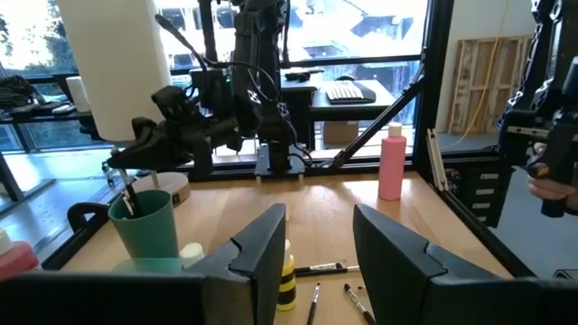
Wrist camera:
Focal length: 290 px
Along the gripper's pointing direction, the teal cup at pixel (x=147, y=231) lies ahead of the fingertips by 251 mm.
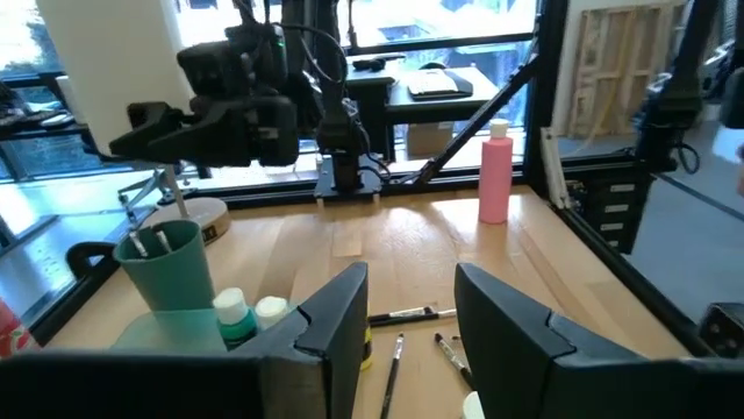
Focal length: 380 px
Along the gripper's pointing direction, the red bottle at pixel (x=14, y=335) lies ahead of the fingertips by 160 mm.
